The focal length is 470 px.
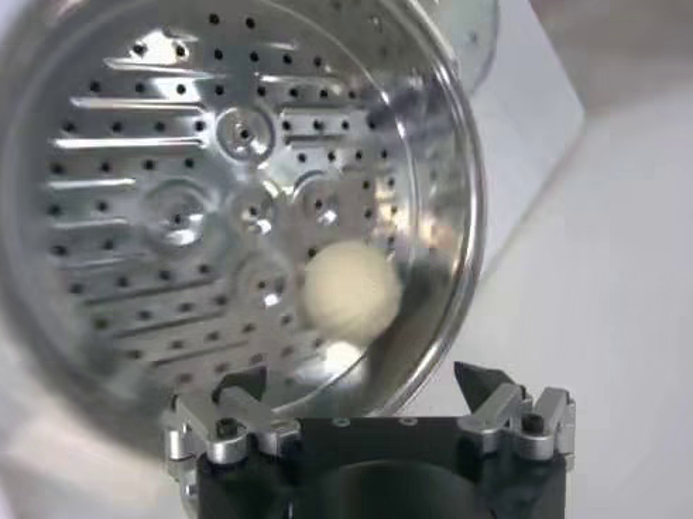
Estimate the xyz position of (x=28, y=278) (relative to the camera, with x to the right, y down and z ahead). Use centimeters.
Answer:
(-17.2, 1.0, 24.7)

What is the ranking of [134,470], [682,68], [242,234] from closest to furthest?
[134,470] < [242,234] < [682,68]

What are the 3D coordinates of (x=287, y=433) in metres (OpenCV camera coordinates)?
(-0.019, 0.056, 0.148)

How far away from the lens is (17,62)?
0.21 metres

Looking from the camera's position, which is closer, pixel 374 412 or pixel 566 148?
pixel 374 412

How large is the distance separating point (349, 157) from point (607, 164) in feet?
1.55

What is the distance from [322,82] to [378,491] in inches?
11.55

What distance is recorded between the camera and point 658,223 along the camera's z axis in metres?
0.53

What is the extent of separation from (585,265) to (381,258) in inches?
13.83

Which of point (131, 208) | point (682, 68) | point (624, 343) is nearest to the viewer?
point (131, 208)

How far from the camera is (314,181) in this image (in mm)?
341

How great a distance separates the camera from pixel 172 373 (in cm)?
29.7

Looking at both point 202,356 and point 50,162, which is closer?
point 50,162

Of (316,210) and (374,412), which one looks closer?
(374,412)

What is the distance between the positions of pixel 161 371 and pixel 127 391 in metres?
0.03

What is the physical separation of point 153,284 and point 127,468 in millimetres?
107

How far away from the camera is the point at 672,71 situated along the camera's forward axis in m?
0.71

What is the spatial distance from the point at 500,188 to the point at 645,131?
0.22 metres

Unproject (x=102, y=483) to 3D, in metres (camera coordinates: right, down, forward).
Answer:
(-0.127, 0.116, 0.236)

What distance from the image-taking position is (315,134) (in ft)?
1.12

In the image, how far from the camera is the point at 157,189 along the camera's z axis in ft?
0.95

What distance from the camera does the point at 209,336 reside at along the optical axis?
1.008 feet

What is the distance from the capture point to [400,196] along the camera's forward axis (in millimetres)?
371
